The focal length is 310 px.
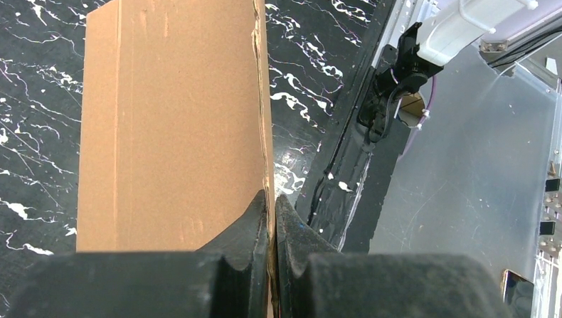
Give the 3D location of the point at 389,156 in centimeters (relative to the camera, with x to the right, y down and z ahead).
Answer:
(21.0, -0.5, 59.7)

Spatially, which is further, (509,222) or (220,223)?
(509,222)

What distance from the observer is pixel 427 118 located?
25.52 inches

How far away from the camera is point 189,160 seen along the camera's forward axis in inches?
6.67

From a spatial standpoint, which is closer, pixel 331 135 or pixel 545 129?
pixel 331 135

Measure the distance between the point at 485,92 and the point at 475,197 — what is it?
264 mm

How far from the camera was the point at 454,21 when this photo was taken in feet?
1.395

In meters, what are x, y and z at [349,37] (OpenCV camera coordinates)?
(0.142, -0.251, 0.637)

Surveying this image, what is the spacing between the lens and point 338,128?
1.895ft

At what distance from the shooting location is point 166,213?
165 mm

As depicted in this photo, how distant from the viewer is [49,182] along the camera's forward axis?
1.354 ft

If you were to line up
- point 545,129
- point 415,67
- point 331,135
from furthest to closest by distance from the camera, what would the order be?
1. point 545,129
2. point 331,135
3. point 415,67

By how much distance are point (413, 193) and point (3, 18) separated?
2.406 feet

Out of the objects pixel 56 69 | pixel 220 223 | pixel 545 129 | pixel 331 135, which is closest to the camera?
pixel 220 223

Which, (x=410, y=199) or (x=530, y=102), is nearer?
(x=410, y=199)

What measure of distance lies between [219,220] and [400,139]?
0.539m

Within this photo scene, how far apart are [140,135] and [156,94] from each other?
26 mm

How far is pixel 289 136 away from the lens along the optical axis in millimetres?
542

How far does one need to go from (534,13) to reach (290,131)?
2.019 ft

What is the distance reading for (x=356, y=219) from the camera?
21.39 inches

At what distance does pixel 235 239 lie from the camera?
8.7 centimetres

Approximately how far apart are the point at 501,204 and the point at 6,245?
87.4cm

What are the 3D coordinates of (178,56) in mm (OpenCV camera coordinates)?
(-61, -61, 181)
